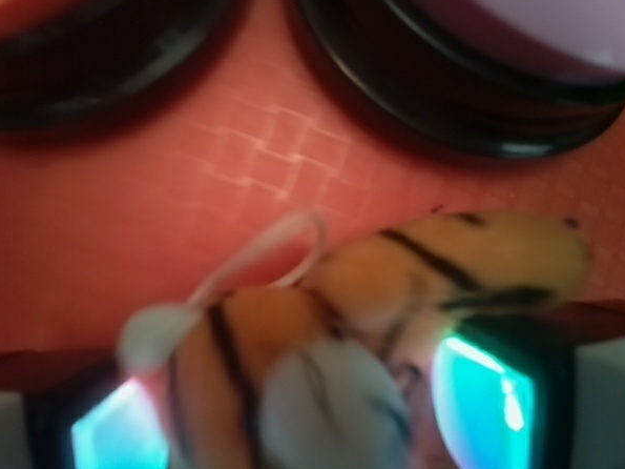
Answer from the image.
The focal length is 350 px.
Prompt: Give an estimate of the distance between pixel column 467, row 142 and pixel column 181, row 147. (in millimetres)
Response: Around 59mm.

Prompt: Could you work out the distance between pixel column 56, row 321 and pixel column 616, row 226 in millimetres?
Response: Around 132mm.

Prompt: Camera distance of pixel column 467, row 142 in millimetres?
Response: Around 69mm.

